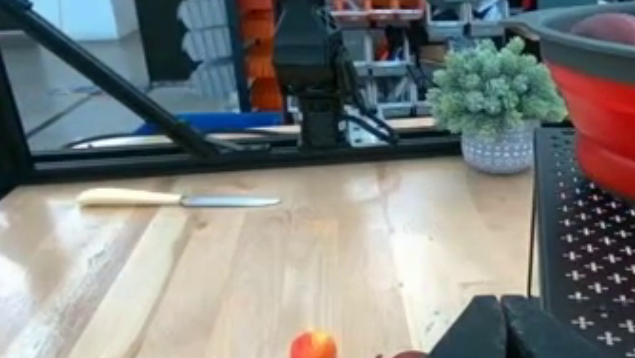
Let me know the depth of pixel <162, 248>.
601mm
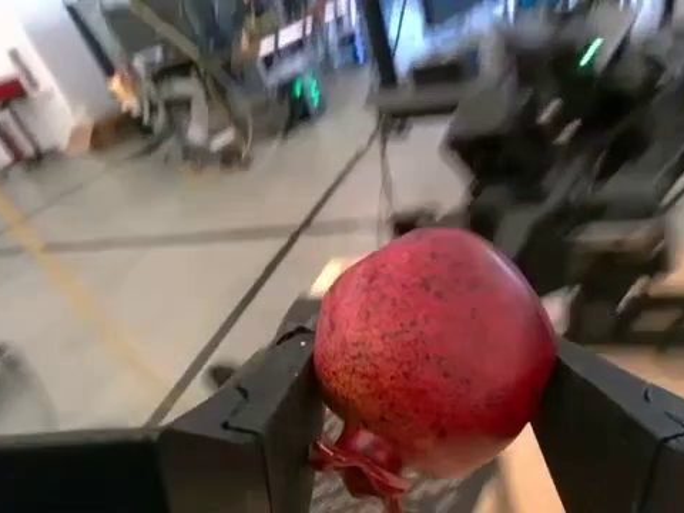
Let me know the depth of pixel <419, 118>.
936mm
